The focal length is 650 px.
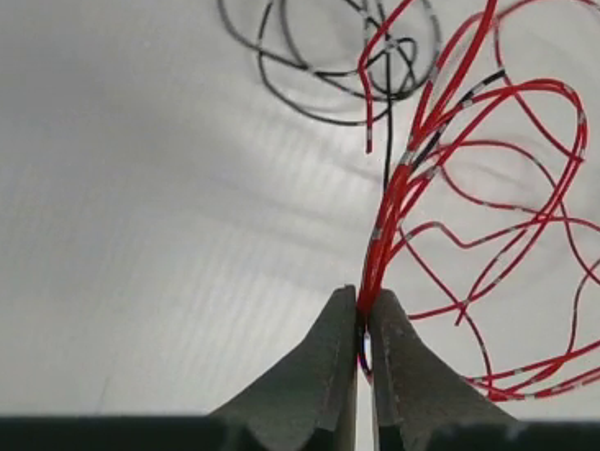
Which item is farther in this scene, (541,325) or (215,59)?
(541,325)

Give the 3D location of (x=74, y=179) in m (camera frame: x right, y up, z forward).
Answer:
(-0.073, 0.014, 0.214)

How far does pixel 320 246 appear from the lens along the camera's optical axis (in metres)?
0.237

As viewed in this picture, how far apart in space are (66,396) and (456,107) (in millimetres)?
175

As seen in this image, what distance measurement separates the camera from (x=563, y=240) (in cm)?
25.9

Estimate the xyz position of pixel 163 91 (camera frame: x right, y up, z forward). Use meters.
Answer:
(-0.045, 0.043, 0.211)

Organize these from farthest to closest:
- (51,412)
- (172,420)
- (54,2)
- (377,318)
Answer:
(51,412) → (54,2) → (377,318) → (172,420)

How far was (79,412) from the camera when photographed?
23.9 centimetres

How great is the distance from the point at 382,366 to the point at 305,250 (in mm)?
143

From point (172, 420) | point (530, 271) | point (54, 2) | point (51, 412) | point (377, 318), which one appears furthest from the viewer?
point (530, 271)

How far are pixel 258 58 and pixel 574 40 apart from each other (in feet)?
0.393

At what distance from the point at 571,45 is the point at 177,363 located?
19.0 centimetres

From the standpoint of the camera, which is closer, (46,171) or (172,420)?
(172,420)

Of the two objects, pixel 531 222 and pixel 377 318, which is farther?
pixel 531 222

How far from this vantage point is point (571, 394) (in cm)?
28.6

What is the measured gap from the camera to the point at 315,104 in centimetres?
22.1

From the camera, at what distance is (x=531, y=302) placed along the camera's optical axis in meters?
0.265

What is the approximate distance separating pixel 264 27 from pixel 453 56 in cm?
6.8

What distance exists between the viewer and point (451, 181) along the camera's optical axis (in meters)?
0.240

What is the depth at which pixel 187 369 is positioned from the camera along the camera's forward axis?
0.242 metres

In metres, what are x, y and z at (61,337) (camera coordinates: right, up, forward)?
(-0.083, -0.039, 0.229)

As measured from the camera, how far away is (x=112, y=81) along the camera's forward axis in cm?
20.7

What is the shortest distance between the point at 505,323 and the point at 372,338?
0.555ft
